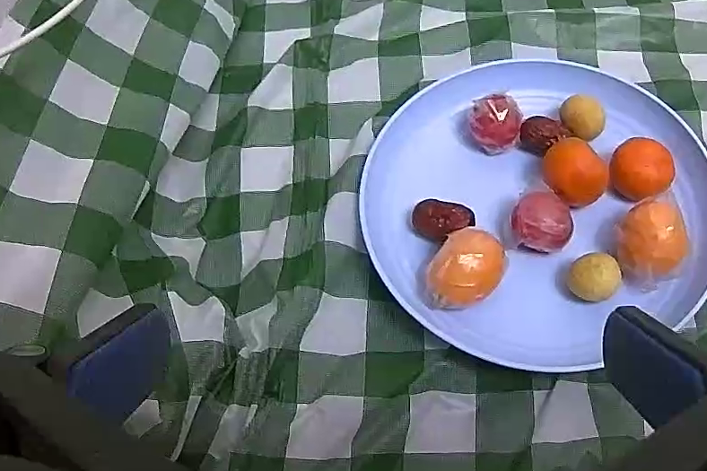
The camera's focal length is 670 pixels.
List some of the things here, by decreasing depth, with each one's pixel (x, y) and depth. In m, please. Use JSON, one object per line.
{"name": "dried red date", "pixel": [536, 134], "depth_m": 0.378}
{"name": "plastic-wrapped red fruit", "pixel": [495, 119], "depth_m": 0.378}
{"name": "plastic-wrapped orange fruit", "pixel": [640, 168], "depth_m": 0.351}
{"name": "plastic-wrapped orange fruit", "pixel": [571, 168], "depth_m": 0.348}
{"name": "dried red date", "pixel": [435, 220], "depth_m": 0.347}
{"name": "plastic-wrapped red fruit", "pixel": [541, 222], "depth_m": 0.336}
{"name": "plastic-wrapped orange fruit", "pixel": [469, 265], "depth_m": 0.318}
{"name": "plastic-wrapped orange fruit", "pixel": [653, 240], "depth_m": 0.314}

